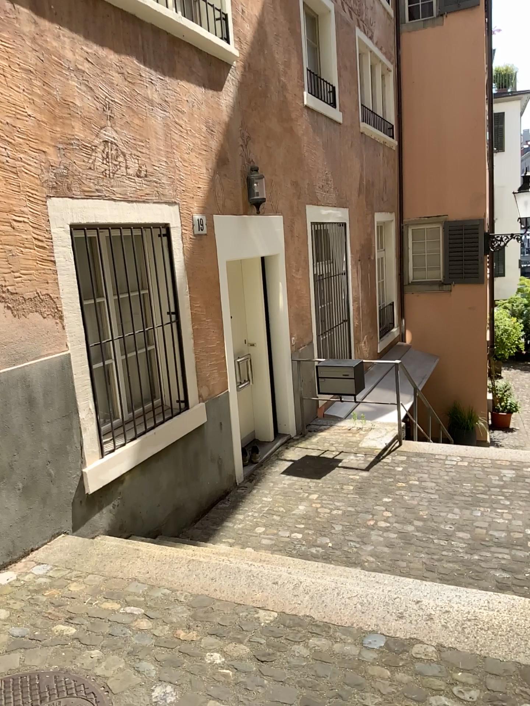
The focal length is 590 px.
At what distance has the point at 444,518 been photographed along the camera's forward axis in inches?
175

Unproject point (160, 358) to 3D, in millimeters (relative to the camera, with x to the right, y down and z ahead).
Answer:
(-847, 61, 4691)

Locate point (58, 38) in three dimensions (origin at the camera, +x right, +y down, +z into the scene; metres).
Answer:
(-1.17, -1.75, 3.29)

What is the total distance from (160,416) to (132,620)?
85.1 inches

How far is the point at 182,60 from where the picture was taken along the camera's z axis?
448 cm

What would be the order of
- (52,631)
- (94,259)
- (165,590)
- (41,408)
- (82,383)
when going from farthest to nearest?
(94,259) > (82,383) > (41,408) > (165,590) > (52,631)

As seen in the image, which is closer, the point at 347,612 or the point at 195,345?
the point at 347,612

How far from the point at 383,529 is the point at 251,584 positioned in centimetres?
193

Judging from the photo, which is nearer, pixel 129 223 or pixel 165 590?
pixel 165 590

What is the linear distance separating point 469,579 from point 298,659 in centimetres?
190

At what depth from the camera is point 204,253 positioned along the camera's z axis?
478cm

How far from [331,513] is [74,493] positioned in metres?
2.09

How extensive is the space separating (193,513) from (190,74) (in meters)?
3.47

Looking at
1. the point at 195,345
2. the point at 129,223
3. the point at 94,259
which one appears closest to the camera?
the point at 94,259

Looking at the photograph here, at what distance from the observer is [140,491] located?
4043 millimetres

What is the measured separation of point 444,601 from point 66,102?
10.6 ft

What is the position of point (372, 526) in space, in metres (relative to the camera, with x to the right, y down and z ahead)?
(0.79, 1.31, 4.38)

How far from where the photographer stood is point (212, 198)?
4.89 meters

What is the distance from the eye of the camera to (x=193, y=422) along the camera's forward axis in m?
4.59

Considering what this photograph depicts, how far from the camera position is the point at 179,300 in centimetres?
463

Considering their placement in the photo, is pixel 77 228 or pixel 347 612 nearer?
pixel 347 612

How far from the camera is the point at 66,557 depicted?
3.05 metres

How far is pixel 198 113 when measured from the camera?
4.72m
